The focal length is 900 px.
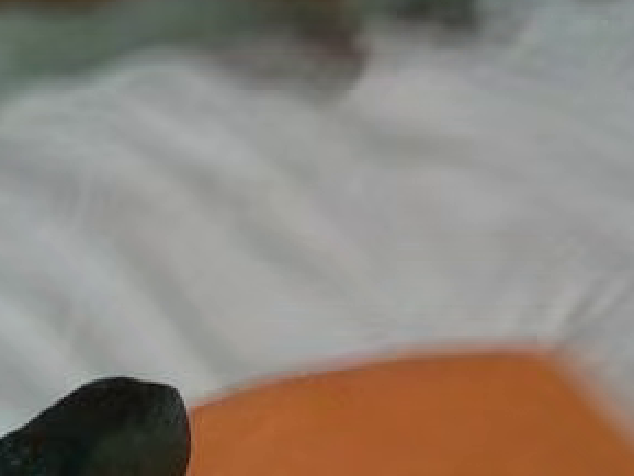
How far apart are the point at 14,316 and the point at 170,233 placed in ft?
0.39

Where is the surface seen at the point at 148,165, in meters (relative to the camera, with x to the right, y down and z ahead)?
(-0.128, -0.054, 0.711)

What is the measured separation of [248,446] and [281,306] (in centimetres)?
20.2

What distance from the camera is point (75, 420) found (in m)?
0.08

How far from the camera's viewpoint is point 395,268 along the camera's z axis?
570mm

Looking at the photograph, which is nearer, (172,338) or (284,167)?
(172,338)

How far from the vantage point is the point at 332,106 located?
74.7 cm

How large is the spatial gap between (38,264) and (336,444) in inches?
13.60

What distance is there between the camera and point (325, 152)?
2.269 ft

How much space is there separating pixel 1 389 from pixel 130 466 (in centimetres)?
48.4

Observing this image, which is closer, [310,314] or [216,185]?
[310,314]

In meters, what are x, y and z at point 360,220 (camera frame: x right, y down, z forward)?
(0.031, -0.011, 0.616)

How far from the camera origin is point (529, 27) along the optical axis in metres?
0.80

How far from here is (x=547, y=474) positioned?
31.8cm

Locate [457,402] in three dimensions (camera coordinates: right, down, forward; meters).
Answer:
(0.059, 0.069, 0.365)

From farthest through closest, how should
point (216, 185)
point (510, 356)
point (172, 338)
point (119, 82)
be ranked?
point (119, 82), point (216, 185), point (172, 338), point (510, 356)

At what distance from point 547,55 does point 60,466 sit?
743 mm

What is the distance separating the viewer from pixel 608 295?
512 mm

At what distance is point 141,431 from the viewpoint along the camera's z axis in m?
0.09

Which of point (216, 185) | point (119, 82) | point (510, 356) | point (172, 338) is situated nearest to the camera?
point (510, 356)

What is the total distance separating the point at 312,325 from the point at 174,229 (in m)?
0.15

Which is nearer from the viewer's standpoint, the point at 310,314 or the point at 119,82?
the point at 310,314

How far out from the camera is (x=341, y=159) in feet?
2.24
